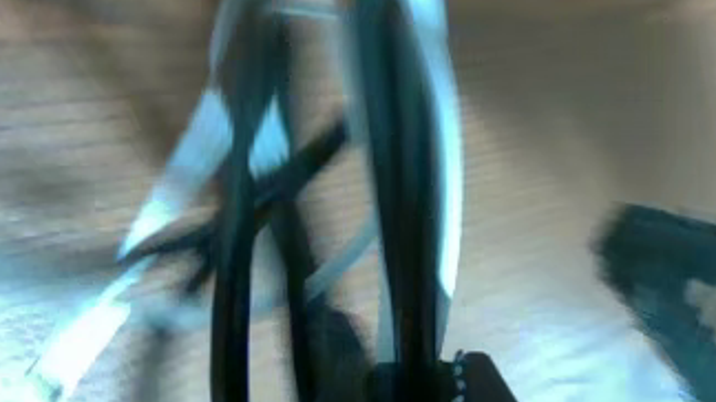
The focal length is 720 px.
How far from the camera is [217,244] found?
21.5 centimetres

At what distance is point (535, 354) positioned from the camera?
329 millimetres

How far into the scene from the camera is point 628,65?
332 mm

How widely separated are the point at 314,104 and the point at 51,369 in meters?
0.102

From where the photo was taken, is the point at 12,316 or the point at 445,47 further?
the point at 445,47

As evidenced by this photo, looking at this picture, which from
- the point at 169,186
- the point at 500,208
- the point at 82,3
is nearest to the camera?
the point at 82,3

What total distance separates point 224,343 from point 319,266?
0.040 metres

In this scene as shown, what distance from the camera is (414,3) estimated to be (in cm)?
24.2

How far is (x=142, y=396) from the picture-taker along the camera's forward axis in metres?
0.210

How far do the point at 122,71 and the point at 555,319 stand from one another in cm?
22.9

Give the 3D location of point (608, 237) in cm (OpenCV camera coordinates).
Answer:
(5.4, 0.8, 15.2)

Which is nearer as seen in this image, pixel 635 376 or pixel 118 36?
pixel 118 36

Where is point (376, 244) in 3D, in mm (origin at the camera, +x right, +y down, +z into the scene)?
(7, 14, 251)

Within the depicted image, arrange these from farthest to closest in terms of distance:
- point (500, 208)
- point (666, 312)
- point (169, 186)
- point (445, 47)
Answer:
point (500, 208) → point (445, 47) → point (169, 186) → point (666, 312)

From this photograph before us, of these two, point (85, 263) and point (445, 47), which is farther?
point (445, 47)

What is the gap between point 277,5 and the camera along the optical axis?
208mm

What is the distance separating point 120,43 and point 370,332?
130 mm

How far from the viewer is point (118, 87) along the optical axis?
0.614 ft

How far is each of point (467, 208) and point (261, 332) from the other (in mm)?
95

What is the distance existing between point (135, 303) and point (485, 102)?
0.478ft

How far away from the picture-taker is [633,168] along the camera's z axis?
35.2 centimetres

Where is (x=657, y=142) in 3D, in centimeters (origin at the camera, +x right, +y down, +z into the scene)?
(15.7, -3.1, 36.4)

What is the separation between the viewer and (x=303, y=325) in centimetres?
23.7
